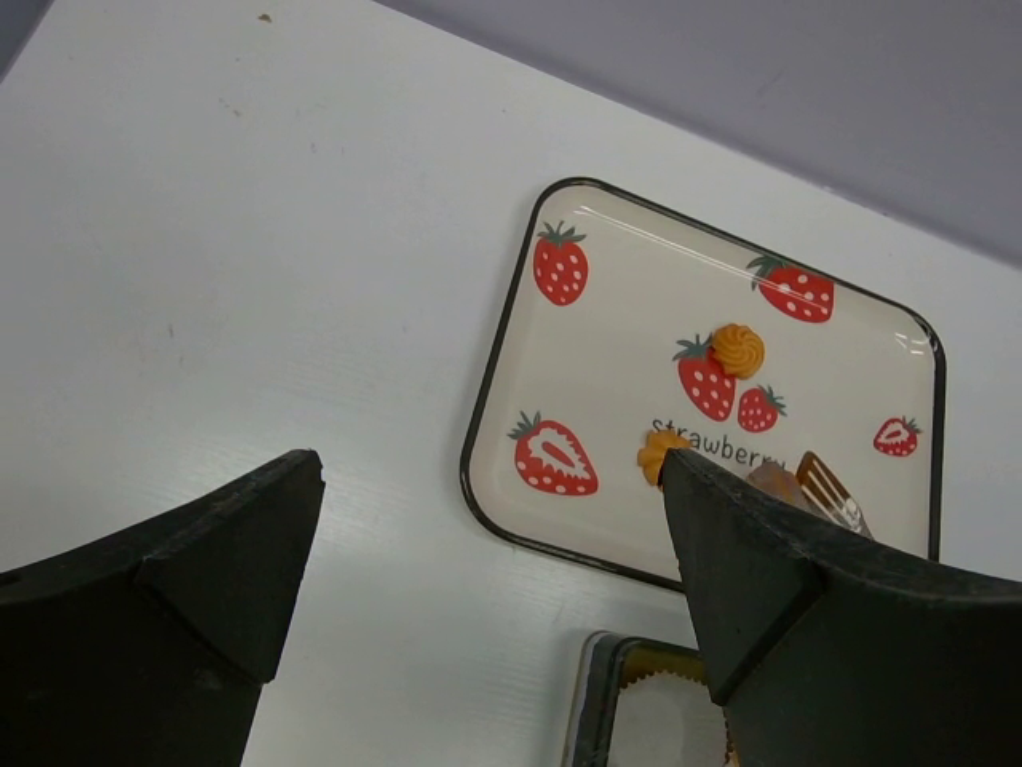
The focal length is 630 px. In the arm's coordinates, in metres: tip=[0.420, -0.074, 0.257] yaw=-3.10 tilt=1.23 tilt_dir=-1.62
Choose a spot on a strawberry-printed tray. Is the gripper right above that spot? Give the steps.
Strawberry-printed tray: pixel (626, 288)
Going straight down, the gripper lands at: (401, 545)
Offset right in the picture ≈ 0.150 m
Offset up in the picture ≈ 0.182 m
Picture right, in the arm's axes = (cos(yaw), sin(yaw)) = (cos(-3.10), sin(-3.10)) = (-0.999, -0.042)
Picture up, in the arm's axes = (-sin(yaw), cos(yaw)) = (0.042, -0.999)
Move = offset right · picture right + offset up · picture up = 0.150 · (-0.999, -0.042) + 0.182 · (0.042, -0.999) = (-0.142, -0.188) m
Goal = tip + move = (0.420, -0.074) + (-0.142, -0.188) = (0.278, -0.262) m
Length of the move = √((-0.142)² + (-0.188)²) = 0.236 m
Lined up (within 0.02 m)? 0.236 ≥ 0.02, so no
